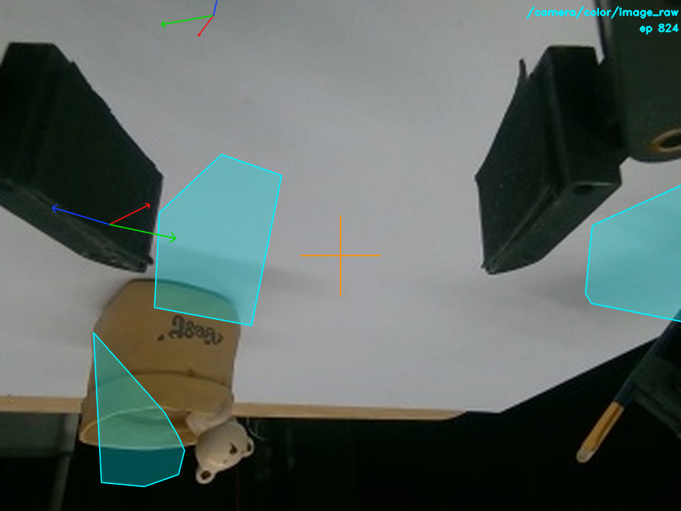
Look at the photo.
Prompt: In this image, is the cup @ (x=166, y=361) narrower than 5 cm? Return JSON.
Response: {"value": false}

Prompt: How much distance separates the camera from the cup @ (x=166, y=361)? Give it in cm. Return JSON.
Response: {"value_cm": 24.0}

